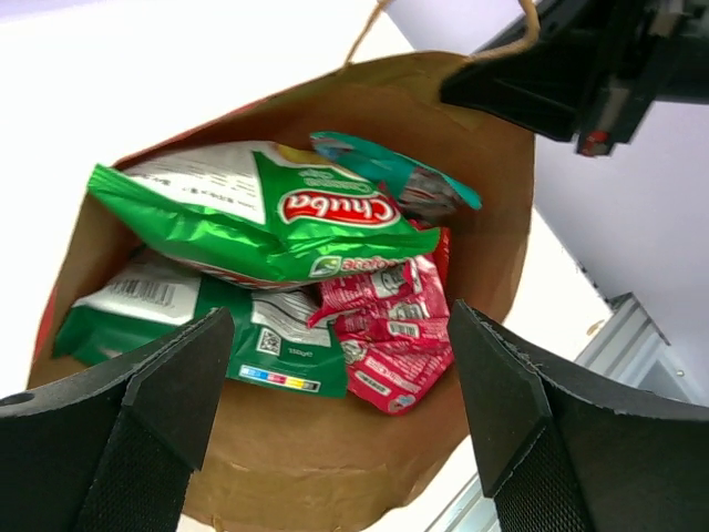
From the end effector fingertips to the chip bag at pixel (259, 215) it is 10cm.
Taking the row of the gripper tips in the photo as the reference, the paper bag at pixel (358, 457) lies below it.
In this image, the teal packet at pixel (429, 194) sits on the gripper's right.
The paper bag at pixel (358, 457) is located 18cm from the end effector's fingertips.
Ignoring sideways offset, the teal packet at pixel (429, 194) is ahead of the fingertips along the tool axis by 16cm.
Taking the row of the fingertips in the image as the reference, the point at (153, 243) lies above it.
